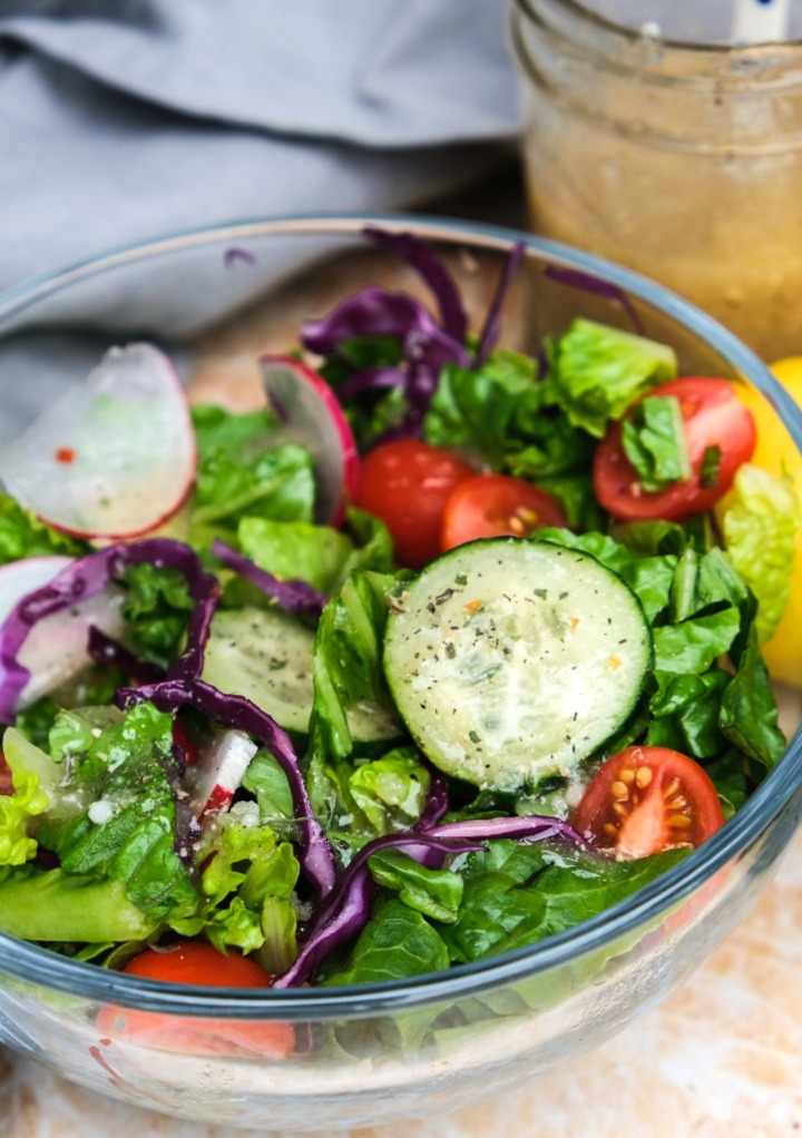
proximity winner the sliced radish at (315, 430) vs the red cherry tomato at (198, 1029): the red cherry tomato
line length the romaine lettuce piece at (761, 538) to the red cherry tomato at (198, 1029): 14.5 centimeters
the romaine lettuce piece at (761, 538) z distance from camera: 40.3 centimeters
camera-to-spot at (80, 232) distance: 50.3 centimeters
